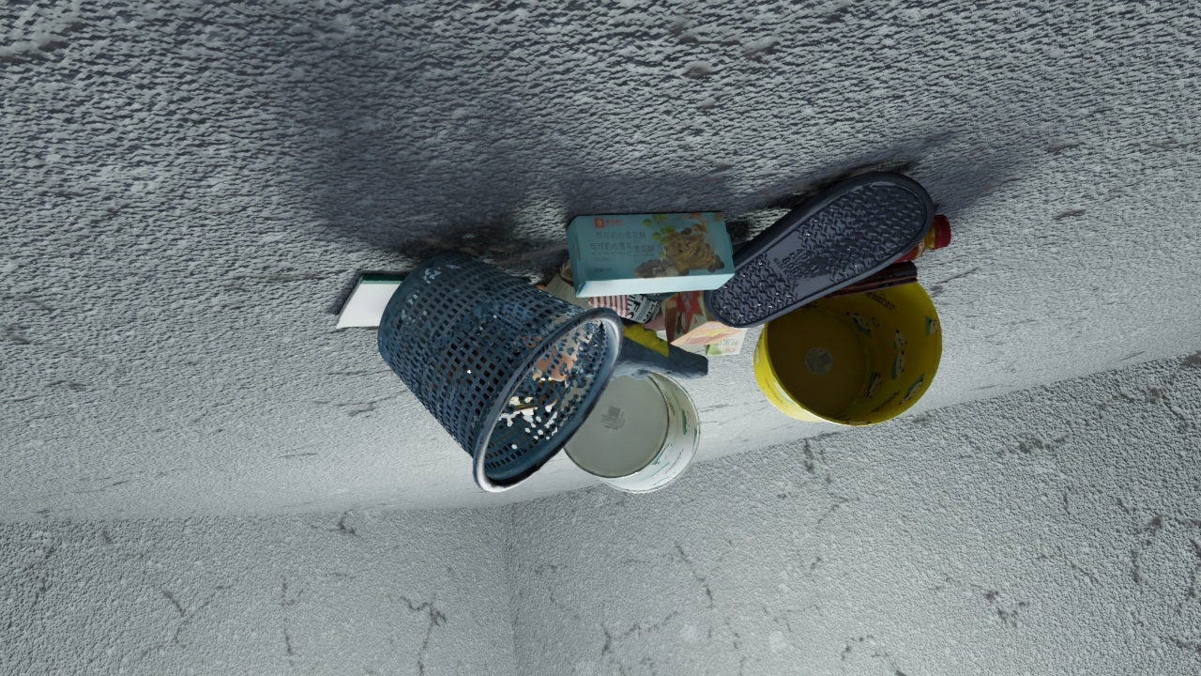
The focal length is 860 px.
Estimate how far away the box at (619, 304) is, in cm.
103.0
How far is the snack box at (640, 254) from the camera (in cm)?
92.7
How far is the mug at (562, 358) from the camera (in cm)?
105.7
